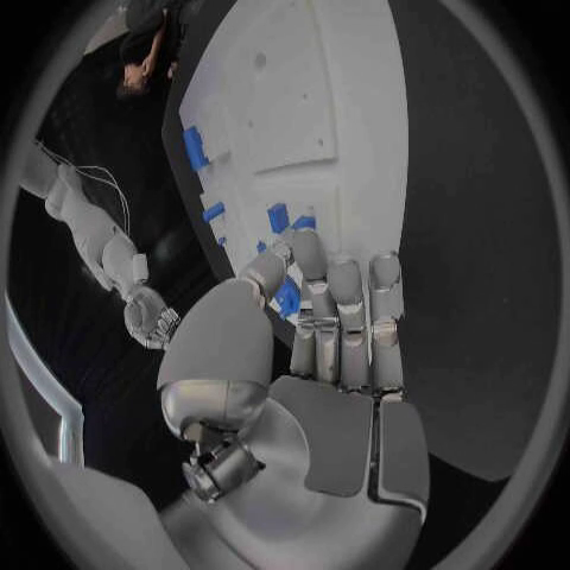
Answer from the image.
the spot at [373, 131] to the spot at [258, 179] dist (millimeters): 138
depth reading for the spot at [373, 131] (millimeters): 77
the spot at [258, 179] distance to camera (millimeters): 178
closest to lens, the spot at [400, 221] or the spot at [290, 175]: spot at [400, 221]
depth offset the spot at [198, 187] relative to the spot at [260, 170] (millimeters): 217
d(the spot at [290, 175], the spot at [400, 221]) (millimeters): 104
viewer distance to the spot at [293, 311] (millimeters): 252
the spot at [293, 311]–the spot at [260, 170] distance (millimeters): 169
